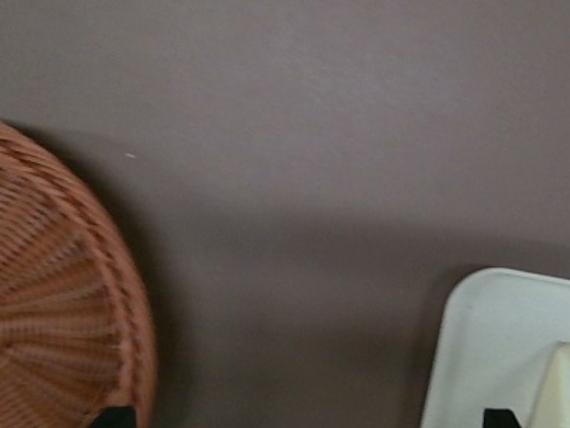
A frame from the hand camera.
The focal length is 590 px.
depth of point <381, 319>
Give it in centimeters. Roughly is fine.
39 centimeters from the camera.
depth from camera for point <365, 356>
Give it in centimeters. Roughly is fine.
Somewhere near 39 centimeters.
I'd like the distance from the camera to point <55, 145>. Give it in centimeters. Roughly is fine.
Roughly 40 centimeters.
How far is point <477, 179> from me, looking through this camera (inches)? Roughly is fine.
Roughly 14 inches.
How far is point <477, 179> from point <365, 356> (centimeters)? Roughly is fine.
Close to 14 centimeters.
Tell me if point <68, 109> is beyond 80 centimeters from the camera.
no
